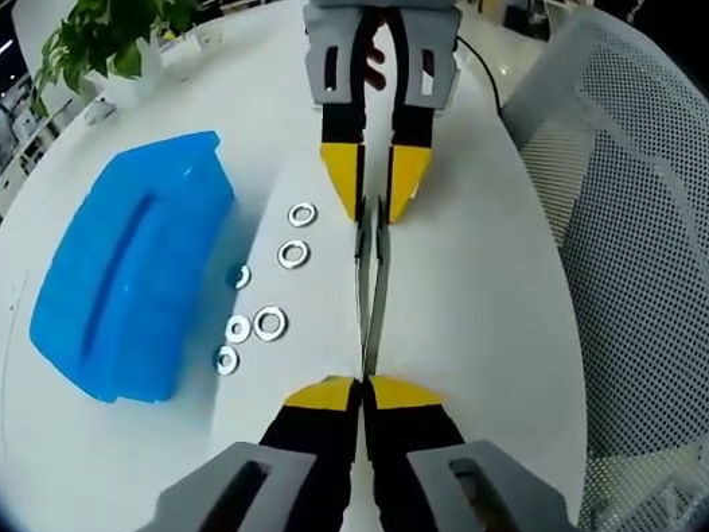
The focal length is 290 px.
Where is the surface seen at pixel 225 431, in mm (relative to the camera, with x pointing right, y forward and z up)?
(-65, 115, -84)

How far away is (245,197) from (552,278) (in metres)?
0.212

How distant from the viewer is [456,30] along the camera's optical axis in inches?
4.04

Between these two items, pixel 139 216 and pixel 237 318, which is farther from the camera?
pixel 139 216

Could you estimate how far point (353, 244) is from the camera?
6.46 inches

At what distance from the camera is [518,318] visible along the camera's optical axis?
0.133 m

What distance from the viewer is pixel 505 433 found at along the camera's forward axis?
0.105 m

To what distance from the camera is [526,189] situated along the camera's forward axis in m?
0.177

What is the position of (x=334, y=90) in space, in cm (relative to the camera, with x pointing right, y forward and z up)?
(-1.1, 13.0, 9.2)

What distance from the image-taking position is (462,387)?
4.71 inches

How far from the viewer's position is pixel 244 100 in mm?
279

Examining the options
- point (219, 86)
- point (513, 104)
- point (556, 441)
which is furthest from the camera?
point (219, 86)

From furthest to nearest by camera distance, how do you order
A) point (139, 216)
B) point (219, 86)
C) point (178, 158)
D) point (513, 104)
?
1. point (219, 86)
2. point (513, 104)
3. point (139, 216)
4. point (178, 158)

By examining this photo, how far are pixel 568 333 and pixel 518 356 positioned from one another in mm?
37

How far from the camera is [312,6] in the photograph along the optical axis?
0.334ft

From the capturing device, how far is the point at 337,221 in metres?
0.173

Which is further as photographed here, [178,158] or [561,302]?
[178,158]

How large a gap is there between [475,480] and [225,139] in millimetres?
297

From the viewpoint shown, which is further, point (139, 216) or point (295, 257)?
point (139, 216)

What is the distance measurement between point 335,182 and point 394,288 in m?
0.066

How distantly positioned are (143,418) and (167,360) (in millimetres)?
47

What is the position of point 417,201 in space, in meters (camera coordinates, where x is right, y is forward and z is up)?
(0.041, 0.177, 0.041)

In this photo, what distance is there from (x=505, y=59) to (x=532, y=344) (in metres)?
3.157
